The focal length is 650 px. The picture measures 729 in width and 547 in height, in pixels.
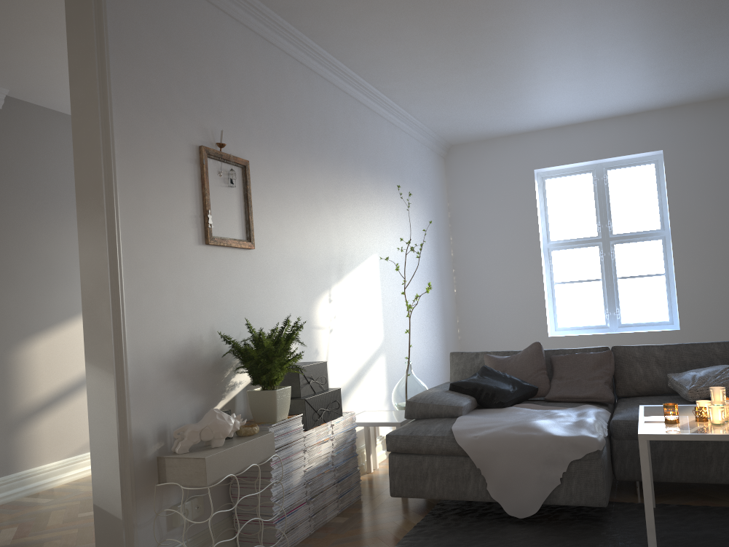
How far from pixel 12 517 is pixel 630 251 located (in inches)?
225

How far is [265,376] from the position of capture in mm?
3031

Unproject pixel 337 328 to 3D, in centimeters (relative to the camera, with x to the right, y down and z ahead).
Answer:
(-18, 36, 423)

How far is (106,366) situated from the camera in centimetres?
246

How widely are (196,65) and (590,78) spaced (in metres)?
3.35

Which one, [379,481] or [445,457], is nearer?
[445,457]

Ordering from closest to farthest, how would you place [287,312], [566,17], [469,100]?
[287,312] < [566,17] < [469,100]

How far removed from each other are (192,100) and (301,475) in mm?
1869

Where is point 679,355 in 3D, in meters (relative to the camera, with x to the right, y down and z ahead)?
(1.96, 0.51, 3.99)

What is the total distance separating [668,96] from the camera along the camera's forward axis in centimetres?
578

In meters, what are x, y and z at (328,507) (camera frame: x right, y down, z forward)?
(-0.19, 1.22, 3.34)

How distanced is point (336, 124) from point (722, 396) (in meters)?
2.94

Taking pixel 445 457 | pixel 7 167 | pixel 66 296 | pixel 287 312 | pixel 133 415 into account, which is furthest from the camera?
pixel 66 296

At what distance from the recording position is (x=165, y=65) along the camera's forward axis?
2.89 m

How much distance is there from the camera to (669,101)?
5.94m

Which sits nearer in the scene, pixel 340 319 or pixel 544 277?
pixel 340 319

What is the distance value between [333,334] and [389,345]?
3.20 ft

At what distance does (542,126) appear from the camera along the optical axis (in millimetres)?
6452

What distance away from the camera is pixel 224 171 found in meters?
3.23

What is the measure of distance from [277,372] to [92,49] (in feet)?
5.11

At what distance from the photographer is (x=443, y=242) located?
6704mm

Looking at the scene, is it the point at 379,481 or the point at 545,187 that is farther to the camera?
the point at 545,187

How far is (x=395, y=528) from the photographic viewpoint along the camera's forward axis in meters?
3.16
